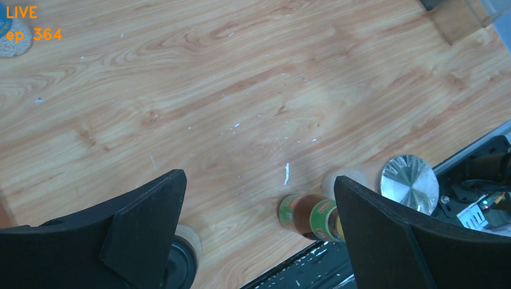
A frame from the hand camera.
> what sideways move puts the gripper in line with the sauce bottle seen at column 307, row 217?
right by 0.050 m
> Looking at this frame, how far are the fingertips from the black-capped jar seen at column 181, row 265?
0.163 m
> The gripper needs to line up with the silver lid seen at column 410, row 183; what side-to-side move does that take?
right by 0.152 m
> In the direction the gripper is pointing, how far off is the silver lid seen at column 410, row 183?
0.061 m
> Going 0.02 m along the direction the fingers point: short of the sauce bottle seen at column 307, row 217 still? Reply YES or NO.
YES
